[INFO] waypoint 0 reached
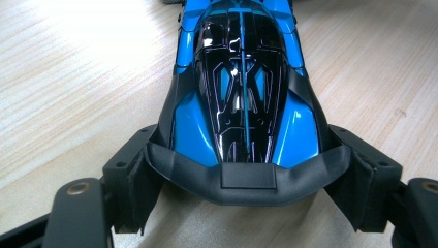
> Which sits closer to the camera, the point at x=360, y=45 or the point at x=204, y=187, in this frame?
the point at x=204, y=187
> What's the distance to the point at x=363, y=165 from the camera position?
around 2.5 inches
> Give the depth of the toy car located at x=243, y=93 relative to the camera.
around 3.2 inches
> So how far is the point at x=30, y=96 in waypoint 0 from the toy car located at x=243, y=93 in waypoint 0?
around 4.9 inches
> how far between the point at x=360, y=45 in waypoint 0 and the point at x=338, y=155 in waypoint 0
around 4.7 inches
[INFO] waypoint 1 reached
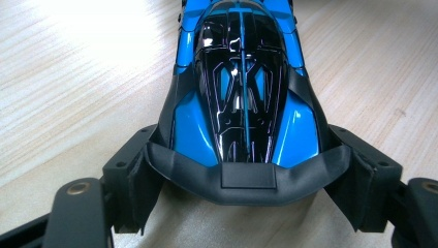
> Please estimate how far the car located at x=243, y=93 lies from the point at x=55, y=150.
around 3.8 inches
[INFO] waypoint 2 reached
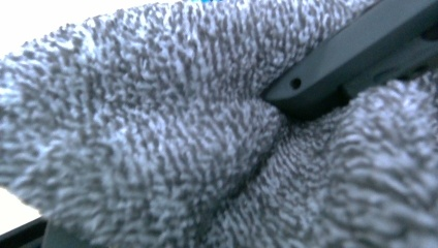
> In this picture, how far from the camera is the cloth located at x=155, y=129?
around 1.8 inches
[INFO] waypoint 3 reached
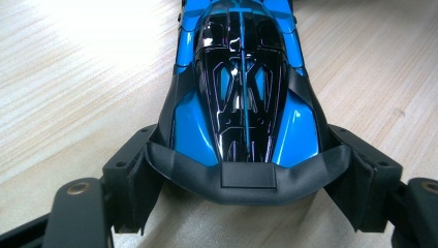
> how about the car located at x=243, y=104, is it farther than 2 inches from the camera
yes
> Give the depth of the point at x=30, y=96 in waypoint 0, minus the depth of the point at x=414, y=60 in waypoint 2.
3.2 inches
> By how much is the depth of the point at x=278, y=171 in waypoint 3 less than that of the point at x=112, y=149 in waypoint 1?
1.8 inches
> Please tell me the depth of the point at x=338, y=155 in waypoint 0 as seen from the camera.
around 2.7 inches
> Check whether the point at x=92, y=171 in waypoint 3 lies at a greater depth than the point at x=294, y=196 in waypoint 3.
yes
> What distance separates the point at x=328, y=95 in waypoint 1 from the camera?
around 5.0 inches
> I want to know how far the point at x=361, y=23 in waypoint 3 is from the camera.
around 6.3 inches
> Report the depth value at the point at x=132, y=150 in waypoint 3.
around 2.8 inches
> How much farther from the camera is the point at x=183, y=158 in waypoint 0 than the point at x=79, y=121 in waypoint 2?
0.9 inches
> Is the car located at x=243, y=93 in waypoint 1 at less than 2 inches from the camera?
no
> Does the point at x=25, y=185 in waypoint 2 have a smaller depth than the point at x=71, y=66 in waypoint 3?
yes
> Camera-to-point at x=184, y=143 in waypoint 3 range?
around 2.9 inches
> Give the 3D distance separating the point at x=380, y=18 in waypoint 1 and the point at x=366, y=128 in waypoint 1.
around 4.0 inches
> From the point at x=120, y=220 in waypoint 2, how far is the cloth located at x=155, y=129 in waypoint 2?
around 0.7 inches
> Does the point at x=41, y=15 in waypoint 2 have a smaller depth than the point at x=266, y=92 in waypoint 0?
no
